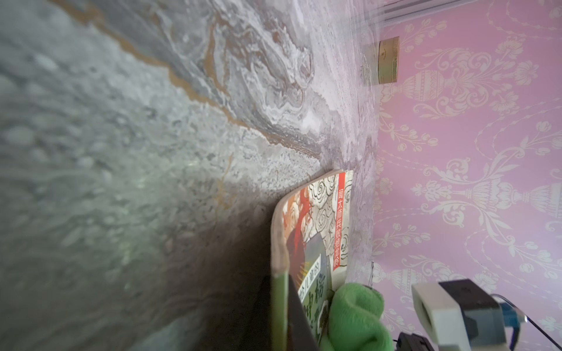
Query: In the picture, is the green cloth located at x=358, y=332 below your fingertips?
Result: Yes.
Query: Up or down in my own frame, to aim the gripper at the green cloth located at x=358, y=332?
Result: Move down.
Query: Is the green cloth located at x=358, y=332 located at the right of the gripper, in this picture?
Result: Yes.
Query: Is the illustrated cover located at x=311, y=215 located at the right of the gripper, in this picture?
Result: Yes.
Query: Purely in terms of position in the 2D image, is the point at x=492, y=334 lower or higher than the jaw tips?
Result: The point at x=492, y=334 is lower in the 2D image.
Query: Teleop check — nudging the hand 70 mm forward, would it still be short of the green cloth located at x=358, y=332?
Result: No.
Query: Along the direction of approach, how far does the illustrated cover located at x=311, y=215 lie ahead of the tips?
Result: Something like 56 mm.
